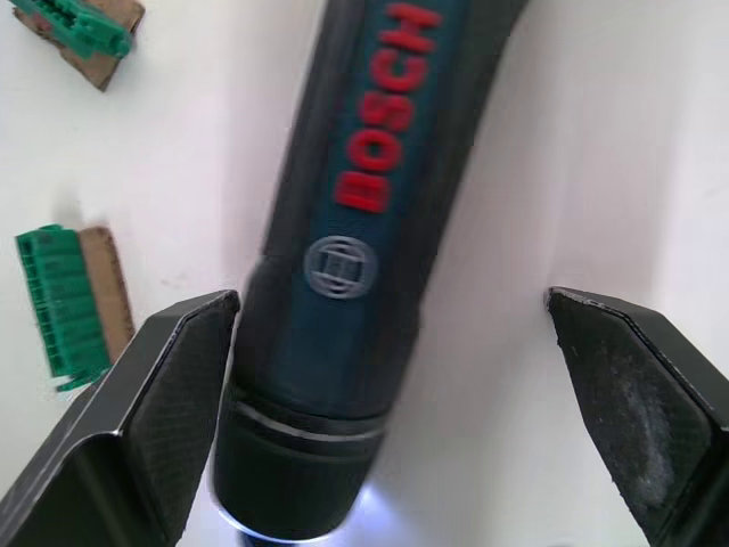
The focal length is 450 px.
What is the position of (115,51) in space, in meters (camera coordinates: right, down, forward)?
(-0.067, -0.058, 0.117)

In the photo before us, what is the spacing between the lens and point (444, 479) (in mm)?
107

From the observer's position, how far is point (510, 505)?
10.4cm

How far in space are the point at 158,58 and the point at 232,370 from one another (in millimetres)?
88

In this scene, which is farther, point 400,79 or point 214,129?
point 214,129

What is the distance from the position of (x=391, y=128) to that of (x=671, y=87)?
6.2cm

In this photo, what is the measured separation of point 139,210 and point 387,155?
0.089 metres

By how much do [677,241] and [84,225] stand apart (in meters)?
0.160

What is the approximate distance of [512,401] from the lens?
102 millimetres

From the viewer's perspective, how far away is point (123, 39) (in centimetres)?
11.6

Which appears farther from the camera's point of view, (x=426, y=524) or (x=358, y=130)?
(x=426, y=524)

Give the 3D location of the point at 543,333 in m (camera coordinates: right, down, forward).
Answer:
(0.040, 0.015, 0.101)

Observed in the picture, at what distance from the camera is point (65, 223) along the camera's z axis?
5.51 inches

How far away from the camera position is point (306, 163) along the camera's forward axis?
0.079 metres

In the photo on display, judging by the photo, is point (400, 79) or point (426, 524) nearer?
point (400, 79)

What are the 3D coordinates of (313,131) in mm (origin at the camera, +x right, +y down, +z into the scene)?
(-9, -24, 77)

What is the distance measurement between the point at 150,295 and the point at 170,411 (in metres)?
0.077

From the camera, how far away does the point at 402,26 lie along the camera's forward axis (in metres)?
0.073

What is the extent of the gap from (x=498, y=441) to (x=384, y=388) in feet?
0.116

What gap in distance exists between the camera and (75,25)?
4.36 inches

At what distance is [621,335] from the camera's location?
0.073 meters
